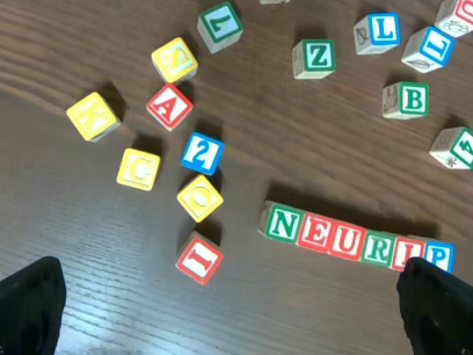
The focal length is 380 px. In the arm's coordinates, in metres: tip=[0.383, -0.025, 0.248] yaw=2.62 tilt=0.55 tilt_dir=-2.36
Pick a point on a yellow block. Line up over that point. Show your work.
Yellow block: at (139, 164)
Spot straight below the gripper: (183, 205)
Offset right in the picture: about -0.038 m
Offset up in the picture: about 0.034 m
Picture right, in the arm's axes = (cos(yaw), sin(yaw)) = (cos(2.62), sin(2.62)) = (-0.867, 0.498)
Picture up, in the arm's axes = (-sin(yaw), cos(yaw)) = (-0.498, -0.867)
Move = offset right * picture right + offset up * picture up = -0.038 * (-0.867, 0.498) + 0.034 * (-0.498, -0.867) = (0.016, -0.048) m
Goal = tip + move = (0.383, -0.025) + (0.016, -0.048) = (0.399, -0.073) m
Length of the move = sqrt(0.016^2 + (-0.048)^2) = 0.051 m
Lined up before moving (within 0.02 m)? 0.051 >= 0.02, so no
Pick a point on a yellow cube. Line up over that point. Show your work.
Yellow cube: at (198, 197)
Spot straight below the gripper: (183, 205)
Offset right in the picture: about 0.013 m
Offset up in the picture: about 0.006 m
Picture right, in the arm's axes = (cos(yaw), sin(yaw)) = (cos(2.62), sin(2.62)) = (-0.867, 0.498)
Picture up, in the arm's axes = (-sin(yaw), cos(yaw)) = (-0.498, -0.867)
Move = offset right * picture right + offset up * picture up = 0.013 * (-0.867, 0.498) + 0.006 * (-0.498, -0.867) = (-0.014, 0.001) m
Goal = tip + move = (0.383, -0.025) + (-0.014, 0.001) = (0.369, -0.024) m
Length of the move = sqrt((-0.014)^2 + 0.001^2) = 0.014 m
Lined up before moving (within 0.02 m)? 0.014 < 0.02, so yes
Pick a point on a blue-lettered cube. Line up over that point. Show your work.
Blue-lettered cube: at (428, 51)
Spot straight below the gripper: (183, 205)
Offset right in the picture: about 0.226 m
Offset up in the picture: about 0.144 m
Picture right, in the arm's axes = (cos(yaw), sin(yaw)) = (cos(2.62), sin(2.62)) = (-0.867, 0.498)
Picture up, in the arm's axes = (-sin(yaw), cos(yaw)) = (-0.498, -0.867)
Move = offset right * picture right + offset up * picture up = 0.226 * (-0.867, 0.498) + 0.144 * (-0.498, -0.867) = (-0.268, -0.012) m
Goal = tip + move = (0.383, -0.025) + (-0.268, -0.012) = (0.115, -0.037) m
Length of the move = sqrt((-0.268)^2 + (-0.012)^2) = 0.268 m
Lined up before moving (within 0.02 m)? 0.268 >= 0.02, so no
